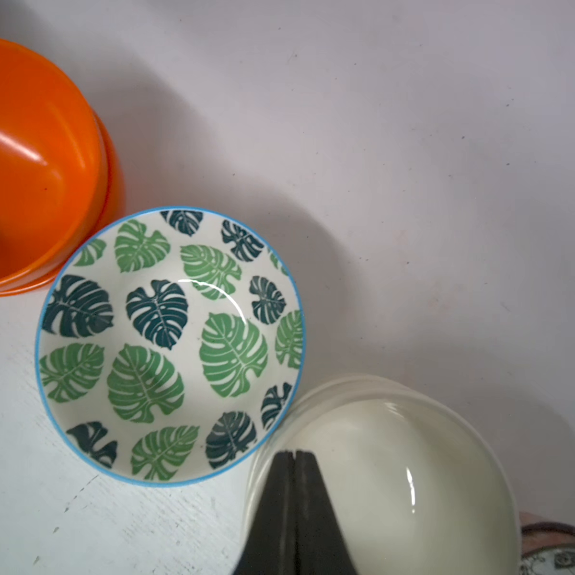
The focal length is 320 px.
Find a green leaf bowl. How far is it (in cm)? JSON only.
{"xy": [171, 330], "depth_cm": 19.3}
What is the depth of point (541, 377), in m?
0.236
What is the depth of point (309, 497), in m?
0.072
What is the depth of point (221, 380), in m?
0.188
